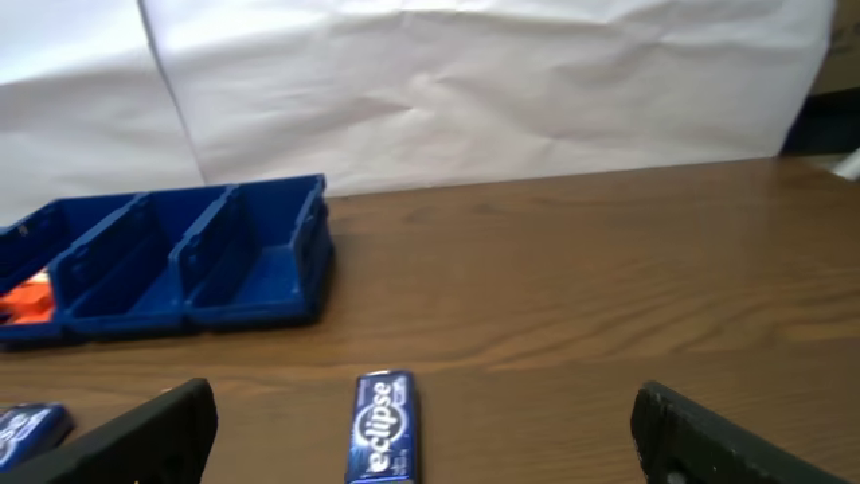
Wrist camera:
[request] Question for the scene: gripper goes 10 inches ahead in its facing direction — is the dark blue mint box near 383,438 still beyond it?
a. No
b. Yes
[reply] a.
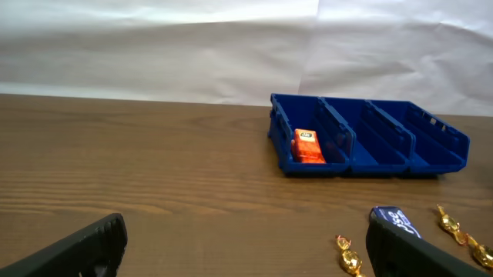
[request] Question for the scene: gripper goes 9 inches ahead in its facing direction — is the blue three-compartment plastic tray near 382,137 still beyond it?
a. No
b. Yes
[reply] b.
